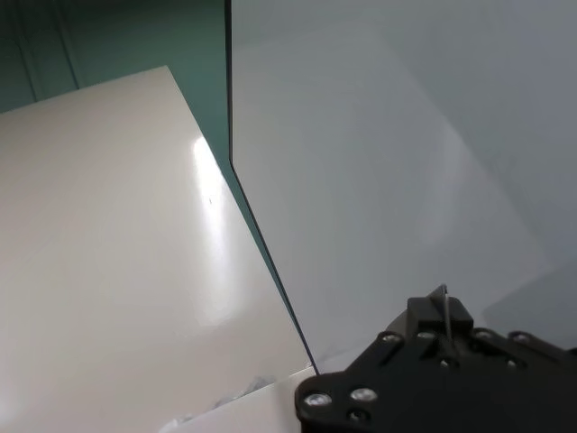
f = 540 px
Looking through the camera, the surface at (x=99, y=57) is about 1800mm away.
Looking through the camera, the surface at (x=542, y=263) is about 242mm away.
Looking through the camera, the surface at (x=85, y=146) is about 1544mm away.
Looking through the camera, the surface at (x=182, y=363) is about 1159mm away.
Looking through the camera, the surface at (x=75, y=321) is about 1214mm away.
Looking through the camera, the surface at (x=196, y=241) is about 1361mm away.
